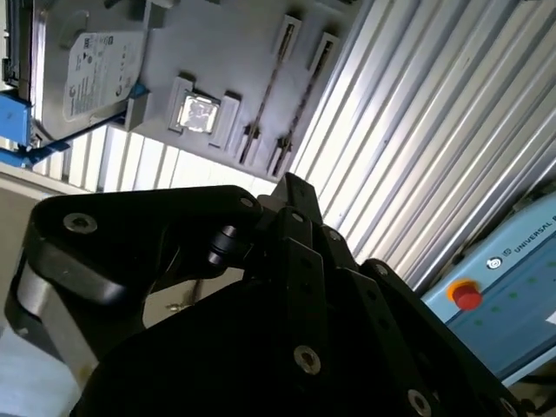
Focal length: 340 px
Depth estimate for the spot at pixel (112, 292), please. 6.8 centimetres.
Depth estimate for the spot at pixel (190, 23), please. 30.8 centimetres.
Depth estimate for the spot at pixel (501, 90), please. 33.7 centimetres.
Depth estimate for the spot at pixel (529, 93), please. 33.8 centimetres.
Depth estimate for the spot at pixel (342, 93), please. 34.1 centimetres.
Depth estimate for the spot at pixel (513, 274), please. 39.8 centimetres.
